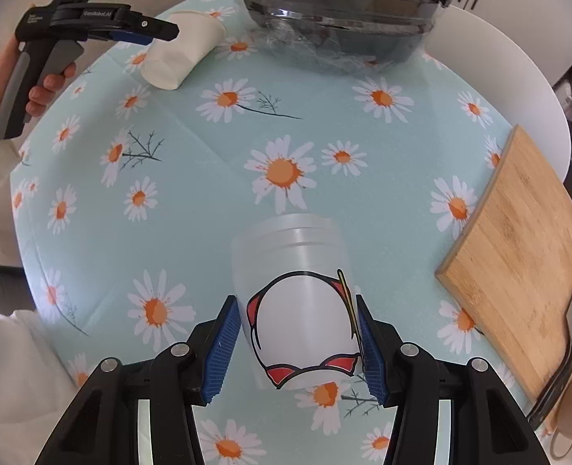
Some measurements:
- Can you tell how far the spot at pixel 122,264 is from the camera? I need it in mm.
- Roughly 191 mm.
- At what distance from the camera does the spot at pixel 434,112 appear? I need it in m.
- It's roughly 0.217 m from the lens.
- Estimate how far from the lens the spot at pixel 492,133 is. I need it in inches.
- About 8.3 in.
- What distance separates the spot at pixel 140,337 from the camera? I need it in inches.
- The depth is 6.9 in.
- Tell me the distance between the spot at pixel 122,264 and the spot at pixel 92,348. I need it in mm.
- Just about 95 mm.
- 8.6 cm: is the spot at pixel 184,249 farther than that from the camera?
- Yes.
